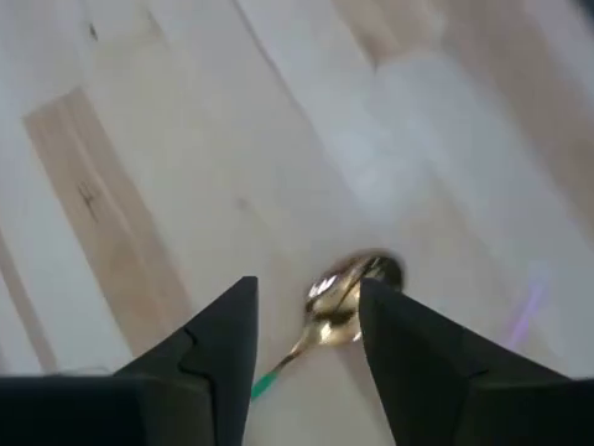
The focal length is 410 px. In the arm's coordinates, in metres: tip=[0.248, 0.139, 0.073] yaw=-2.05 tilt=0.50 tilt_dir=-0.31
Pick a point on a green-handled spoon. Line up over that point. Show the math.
Green-handled spoon: at (343, 297)
Where the gripper would land: (309, 287)
Gap right in the picture ≈ 0.016 m
Gap up in the picture ≈ -0.005 m
Picture right, in the arm's axes = (cos(yaw), sin(yaw)) = (cos(-2.05), sin(-2.05)) = (-0.461, -0.887)
Picture up, in the arm's axes = (-sin(yaw), cos(yaw)) = (0.887, -0.461)
Move = gap right × picture right + gap up × picture up = 0.016 × (-0.461, -0.887) + (-0.005) × (0.887, -0.461) = (-0.012, -0.012) m
Target = tip + move = (0.248, 0.139) + (-0.012, -0.012) = (0.236, 0.127) m
Distance to move = √((-0.012)² + (-0.012)²) = 0.017 m
Lined up before the move (within 0.02 m)? 0.017 < 0.02, so yes
